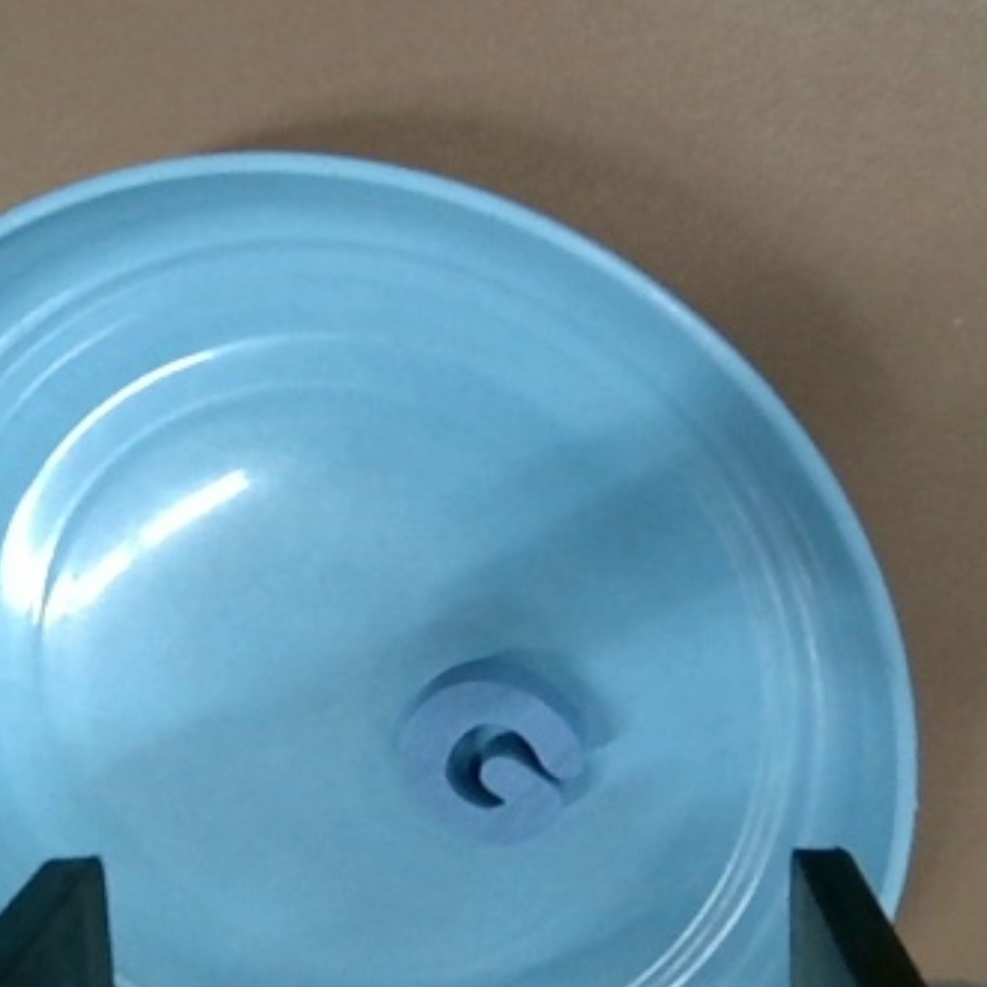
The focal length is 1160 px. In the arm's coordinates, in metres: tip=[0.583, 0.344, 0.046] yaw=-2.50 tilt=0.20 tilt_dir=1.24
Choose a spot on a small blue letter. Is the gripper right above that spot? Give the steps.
Small blue letter: pixel (509, 758)
Going straight down, the gripper lands at: (499, 747)
Error right in the picture ≈ 0.002 m
Error up in the picture ≈ -0.002 m
Picture right, in the arm's axes = (cos(yaw), sin(yaw)) = (cos(-2.50), sin(-2.50)) = (-0.801, -0.598)
Picture up, in the arm's axes = (-sin(yaw), cos(yaw)) = (0.598, -0.801)
Move = error right × picture right + error up × picture up = 0.002 × (-0.801, -0.598) + (-0.002) × (0.598, -0.801) = (-0.003, 0.000) m
Target = tip + move = (0.583, 0.344) + (-0.003, 0.000) = (0.580, 0.344) m
Distance to move = √((-0.003)² + 0.000²) = 0.003 m
Lined up (within 0.02 m)? 0.003 < 0.02, so yes
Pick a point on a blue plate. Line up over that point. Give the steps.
Blue plate: pixel (168, 477)
Going straight down, the gripper lands at: (499, 747)
Error right in the picture ≈ -0.059 m
Error up in the picture ≈ 0.044 m
Picture right, in the arm's axes = (cos(yaw), sin(yaw)) = (cos(-2.50), sin(-2.50)) = (-0.801, -0.598)
Picture up, in the arm's axes = (-sin(yaw), cos(yaw)) = (0.598, -0.801)
Move = error right × picture right + error up × picture up = -0.059 × (-0.801, -0.598) + 0.044 × (0.598, -0.801) = (0.074, 0.000) m
Target = tip + move = (0.583, 0.344) + (0.074, 0.000) = (0.657, 0.344) m
Distance to move = √(0.074² + 0.000²) = 0.074 m
Already lined up (within 0.02 m)? 0.074 ≥ 0.02, so no
